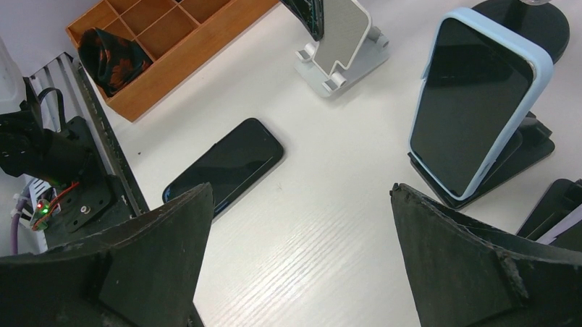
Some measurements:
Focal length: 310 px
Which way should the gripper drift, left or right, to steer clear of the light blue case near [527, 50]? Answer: left
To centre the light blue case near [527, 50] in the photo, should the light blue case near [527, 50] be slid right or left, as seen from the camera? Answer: left
